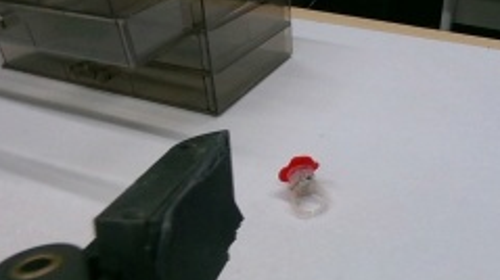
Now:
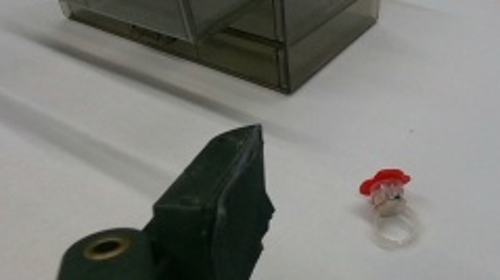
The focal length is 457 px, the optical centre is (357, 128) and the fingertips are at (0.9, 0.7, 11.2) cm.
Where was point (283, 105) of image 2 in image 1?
[212, 124]
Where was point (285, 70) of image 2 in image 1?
[212, 94]
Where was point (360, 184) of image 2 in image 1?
[279, 173]
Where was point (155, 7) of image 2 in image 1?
[99, 43]
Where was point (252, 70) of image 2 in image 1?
[182, 98]
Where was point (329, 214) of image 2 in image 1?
[256, 199]
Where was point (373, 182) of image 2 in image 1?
[288, 169]
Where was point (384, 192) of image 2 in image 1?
[298, 175]
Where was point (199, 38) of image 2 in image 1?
[138, 66]
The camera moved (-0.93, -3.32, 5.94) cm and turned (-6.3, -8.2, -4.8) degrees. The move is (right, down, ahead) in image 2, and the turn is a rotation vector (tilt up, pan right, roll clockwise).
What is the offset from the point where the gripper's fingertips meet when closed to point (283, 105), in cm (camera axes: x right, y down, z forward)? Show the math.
In image 1: (212, 124)
Lens distortion: small
Without the rotation = (212, 124) rotated by (6.3, 8.2, 4.8) degrees = (283, 65)
Disparity in y = 65 - 105 = -40 px
Pixels from centre = 65 - 128 = -63 px
Depth = (focal length · move down - pixels from centre · move ahead) / disparity = (457 · (-3.32) - (-63) · 5.94) / (-40) = (-1517.24 - (-374.22)) / (-40) = -1143.02 / (-40) = 28.6 cm
Right of the camera = (x - centre x) · depth / focal length = (283 - 357) · 28.6 / 457 = -4.6 cm
Down from the camera = (y - centre y) · depth / focal length = (105 - 128) · 28.6 / 457 = -1.4 cm
From the fingertips = (right, down, depth) - fingertips = (-4.6, -1.4, 28.6) - (0.9, 0.7, 11.2) = (-5.5, -2.1, 17.4) cm
Between the fingers? no
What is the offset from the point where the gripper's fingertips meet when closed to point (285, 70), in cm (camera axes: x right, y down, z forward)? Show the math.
In image 1: (212, 94)
Lens distortion: small
Without the rotation = (212, 94) rotated by (6.3, 8.2, 4.8) degrees = (285, 36)
Disparity in y = 36 - 70 = -34 px
Pixels from centre = 36 - 128 = -92 px
Depth = (focal length · move down - pixels from centre · move ahead) / disparity = (457 · (-3.32) - (-92) · 5.94) / (-34) = (-1517.24 - (-546.48)) / (-34) = -970.76 / (-34) = 28.6 cm
Right of the camera = (x - centre x) · depth / focal length = (285 - 357) · 28.6 / 457 = -4.5 cm
Down from the camera = (y - centre y) · depth / focal length = (70 - 128) · 28.6 / 457 = -3.6 cm
From the fingertips = (right, down, depth) - fingertips = (-4.5, -3.6, 28.6) - (0.9, 0.7, 11.2) = (-5.4, -4.3, 17.4) cm
Between the fingers? no
